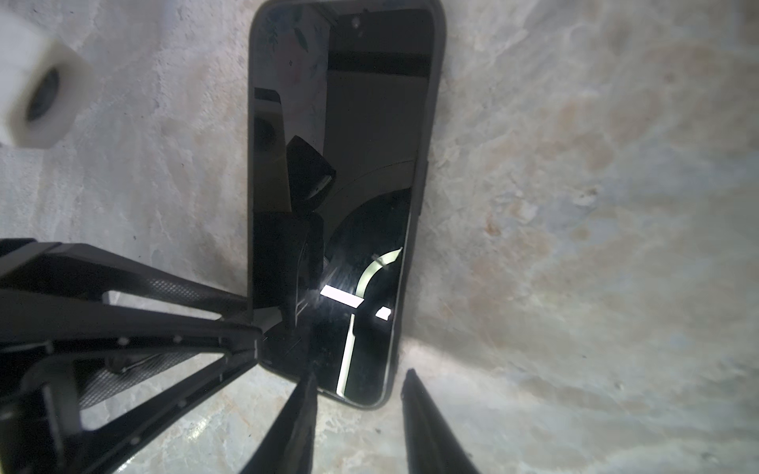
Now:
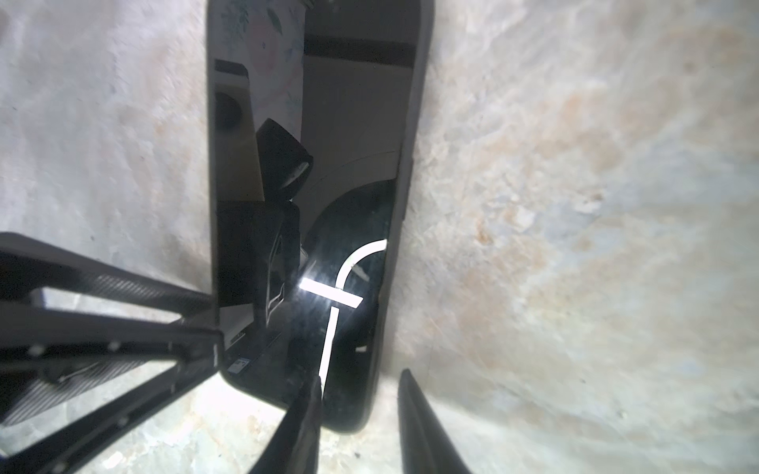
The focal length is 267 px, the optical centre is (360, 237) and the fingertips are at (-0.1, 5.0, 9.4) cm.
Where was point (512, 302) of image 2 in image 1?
[518, 286]
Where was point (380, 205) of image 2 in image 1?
[398, 203]
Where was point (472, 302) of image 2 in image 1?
[482, 287]
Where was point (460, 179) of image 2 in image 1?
[470, 178]
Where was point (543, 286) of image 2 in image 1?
[546, 272]
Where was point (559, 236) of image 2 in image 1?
[559, 226]
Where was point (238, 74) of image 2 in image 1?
[273, 100]
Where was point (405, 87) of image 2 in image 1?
[421, 98]
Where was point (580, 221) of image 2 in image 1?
[578, 213]
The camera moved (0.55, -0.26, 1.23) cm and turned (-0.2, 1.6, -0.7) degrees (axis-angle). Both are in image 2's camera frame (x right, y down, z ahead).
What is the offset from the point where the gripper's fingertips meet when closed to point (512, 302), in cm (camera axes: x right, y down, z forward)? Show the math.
Same point in image 1: (518, 286)
Lens distortion: small
Corrected for the turn = (518, 286) rotated by (0.2, -1.6, 0.7) degrees = (507, 286)
Shift in y = 286 − 302 = -16 px
Pixels from centre = 286 − 237 = 49 px
Depth = (focal length × move down − pixels from centre × move ahead) ÷ shift = (267 × (-0.26) − 49 × 1.23) ÷ (-16) = (-69.42 − 60.27) ÷ (-16) = -129.69 ÷ (-16) = 8.1 cm
Right of the camera = (x − centre x) × depth ÷ focal length = (512 − 360) × 8.1 ÷ 267 = 4.6 cm
Down from the camera = (y − centre y) × depth ÷ focal length = (302 − 237) × 8.1 ÷ 267 = 2.0 cm
From the fingertips = (right, down, depth) − fingertips = (4.6, 2.0, 8.1) − (-0.1, 5.0, 9.4) = (4.7, -3.0, -1.3) cm
Would closing now pinch that exact spot? no
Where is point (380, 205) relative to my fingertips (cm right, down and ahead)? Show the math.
Same point in image 1: (398, 203)
Lens distortion: small
Corrected for the turn = (398, 203) rotated by (0.2, -1.6, 0.7) degrees = (391, 203)
Shift in x = 391 − 380 = 11 px
Pixels from centre = 391 − 360 = 31 px
Depth = (focal length × move right − pixels from centre × move ahead) ÷ shift = (267 × 0.55 − 31 × 1.23) ÷ 11 = (146.85 − 38.13) ÷ 11 = 108.72 ÷ 11 = 9.9 cm
Right of the camera = (x − centre x) × depth ÷ focal length = (380 − 360) × 9.9 ÷ 267 = 0.7 cm
Down from the camera = (y − centre y) × depth ÷ focal length = (205 − 237) × 9.9 ÷ 267 = -1.2 cm
From the fingertips = (right, down, depth) − fingertips = (0.7, -1.2, 9.9) − (-0.1, 5.0, 9.4) = (0.8, -6.2, 0.5) cm
Would closing now pinch that exact spot? no
